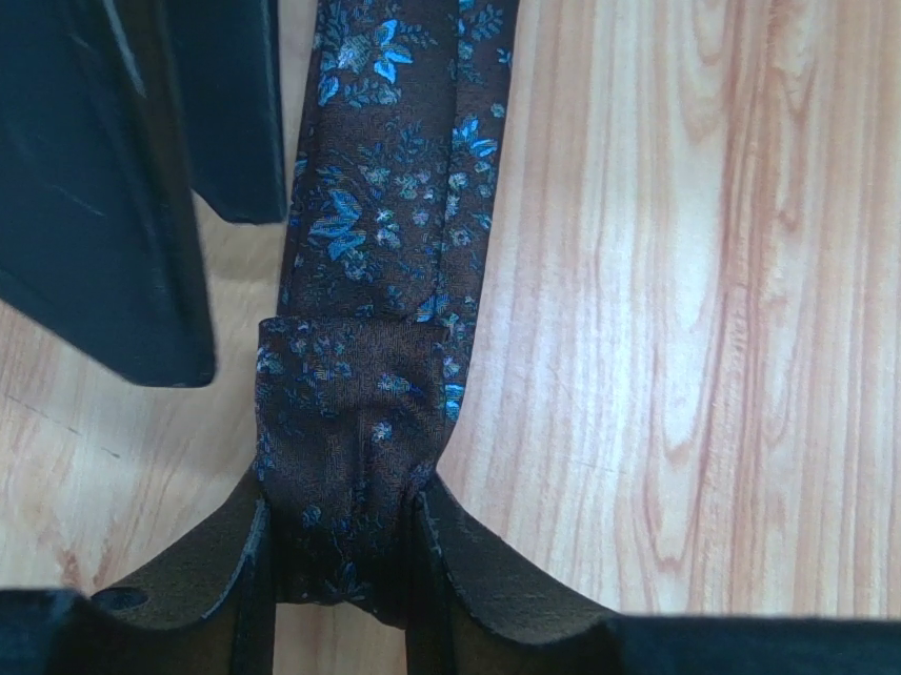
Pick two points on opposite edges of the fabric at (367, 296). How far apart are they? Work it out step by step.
Real size ≈ 4.2 cm
Edges: (281, 280), (475, 316)
Size in the image = √((475 - 281)² + (316 - 280)²) = 197 px
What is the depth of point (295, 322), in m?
0.128
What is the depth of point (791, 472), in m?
0.151
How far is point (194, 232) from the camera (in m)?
0.080
